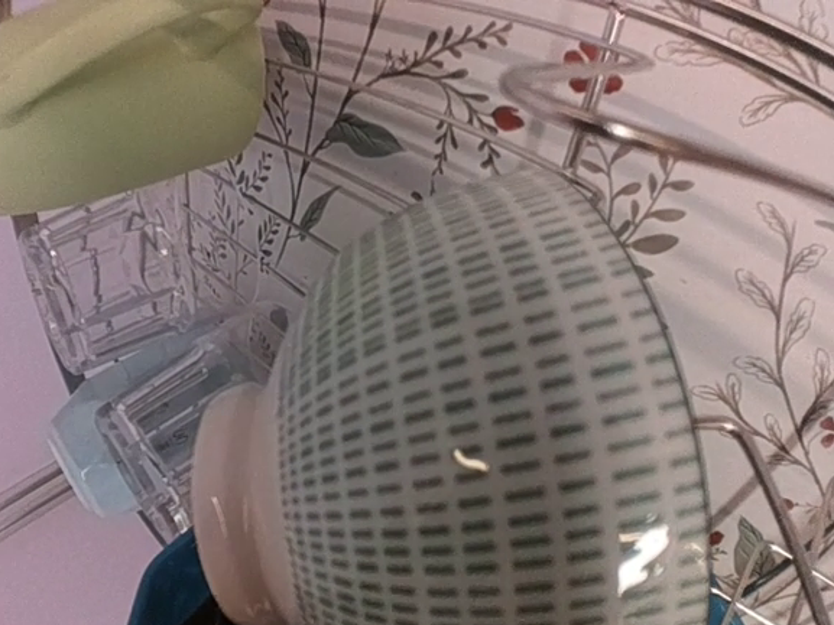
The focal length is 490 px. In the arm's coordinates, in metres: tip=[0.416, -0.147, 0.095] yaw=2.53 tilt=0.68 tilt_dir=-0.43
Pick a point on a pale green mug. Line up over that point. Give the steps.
Pale green mug: pixel (91, 100)
Spot straight below the gripper: (595, 379)
Offset right in the picture ≈ -0.118 m
Offset up in the picture ≈ 0.095 m
Picture right, in the arm's axes = (cos(yaw), sin(yaw)) = (cos(2.53), sin(2.53)) = (-0.819, 0.574)
Picture up, in the arm's axes = (-sin(yaw), cos(yaw)) = (-0.574, -0.819)
Move = offset right × picture right + offset up × picture up = -0.118 × (-0.819, 0.574) + 0.095 × (-0.574, -0.819) = (0.042, -0.146) m
Target = tip + move = (0.416, -0.147) + (0.042, -0.146) = (0.458, -0.293) m
Length of the move = √(0.042² + (-0.146)²) = 0.152 m
Lined up to begin with (within 0.02 m)? 0.152 ≥ 0.02, so no
